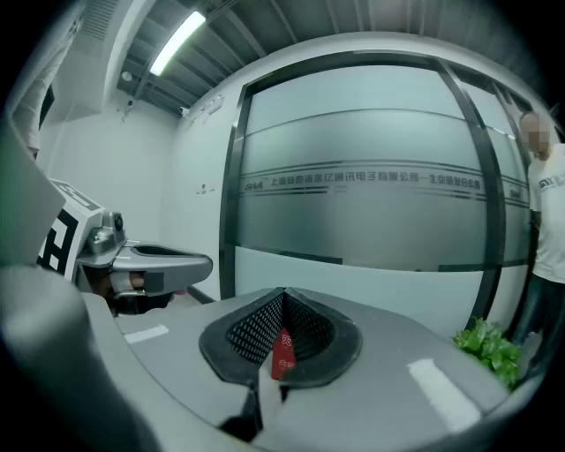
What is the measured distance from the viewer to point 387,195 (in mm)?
644

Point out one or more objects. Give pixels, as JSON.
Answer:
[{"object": "box", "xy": [282, 353]}]

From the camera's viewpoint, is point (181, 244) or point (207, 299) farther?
point (181, 244)

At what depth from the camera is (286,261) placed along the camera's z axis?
92.4 cm

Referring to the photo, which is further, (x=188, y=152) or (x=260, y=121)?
(x=188, y=152)

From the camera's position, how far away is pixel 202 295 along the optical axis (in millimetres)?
1307

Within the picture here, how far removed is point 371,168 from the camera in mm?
685

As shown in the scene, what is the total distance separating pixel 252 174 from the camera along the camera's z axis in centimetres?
108.1

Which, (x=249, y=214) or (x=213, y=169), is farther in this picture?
(x=213, y=169)

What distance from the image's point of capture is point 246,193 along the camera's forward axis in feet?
3.624

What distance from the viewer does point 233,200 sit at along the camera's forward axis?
1123mm

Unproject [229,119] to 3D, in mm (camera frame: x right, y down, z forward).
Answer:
(-603, -1142, 1191)

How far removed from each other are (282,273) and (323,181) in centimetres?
70.0

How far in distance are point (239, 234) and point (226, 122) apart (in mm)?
1255

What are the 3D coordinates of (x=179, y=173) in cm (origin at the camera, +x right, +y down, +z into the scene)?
(-161.2, -76.8, 168.5)

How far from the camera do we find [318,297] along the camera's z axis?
87 mm

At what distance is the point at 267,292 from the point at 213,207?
1334mm

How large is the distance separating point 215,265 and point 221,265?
13.5cm
